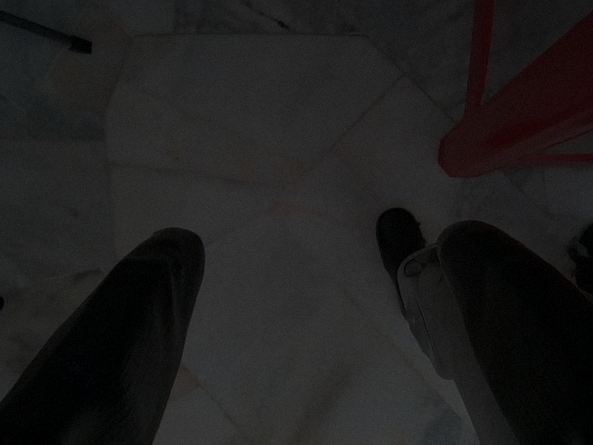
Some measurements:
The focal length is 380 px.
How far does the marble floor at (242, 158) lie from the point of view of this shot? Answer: 663 mm.
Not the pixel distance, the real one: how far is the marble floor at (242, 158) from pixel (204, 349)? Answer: 355 mm.
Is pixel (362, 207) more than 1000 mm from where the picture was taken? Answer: No.
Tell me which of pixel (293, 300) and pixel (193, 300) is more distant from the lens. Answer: Pixel (293, 300).
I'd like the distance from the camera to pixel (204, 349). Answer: 690 mm.
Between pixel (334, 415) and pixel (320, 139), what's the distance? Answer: 480 mm.
